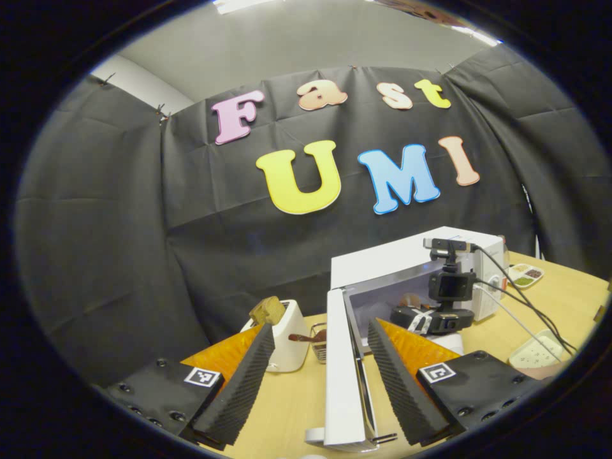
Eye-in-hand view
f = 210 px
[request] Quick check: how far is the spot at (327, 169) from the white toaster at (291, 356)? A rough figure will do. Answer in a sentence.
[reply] The vector from the spot at (327, 169) to the white toaster at (291, 356) has a length of 77 cm.
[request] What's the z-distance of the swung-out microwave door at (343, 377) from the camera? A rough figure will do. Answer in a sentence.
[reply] The distance between the lens and the swung-out microwave door at (343, 377) is 15 cm.
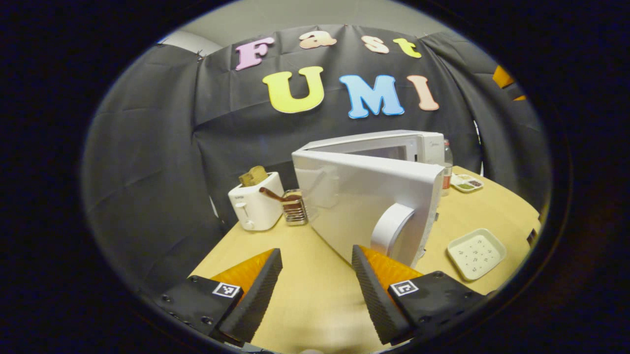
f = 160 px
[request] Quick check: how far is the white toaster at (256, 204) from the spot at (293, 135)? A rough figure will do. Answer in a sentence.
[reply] The vector from the white toaster at (256, 204) to the spot at (293, 135) has a length of 48 cm.
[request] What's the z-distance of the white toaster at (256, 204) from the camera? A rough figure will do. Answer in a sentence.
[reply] The distance between the lens and the white toaster at (256, 204) is 47 cm.
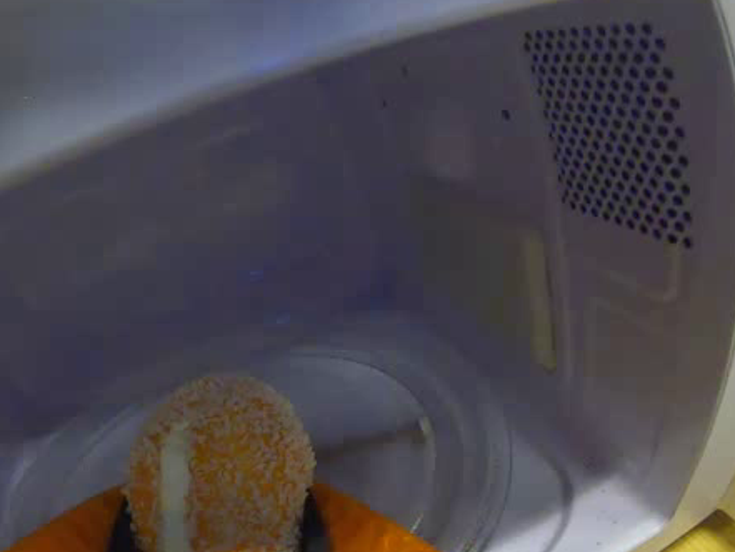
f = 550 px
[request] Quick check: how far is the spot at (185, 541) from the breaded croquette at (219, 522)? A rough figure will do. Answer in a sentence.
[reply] The vector from the spot at (185, 541) to the breaded croquette at (219, 522) has a length of 1 cm.
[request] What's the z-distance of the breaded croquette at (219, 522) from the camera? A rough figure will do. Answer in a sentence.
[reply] The distance between the lens and the breaded croquette at (219, 522) is 11 cm.
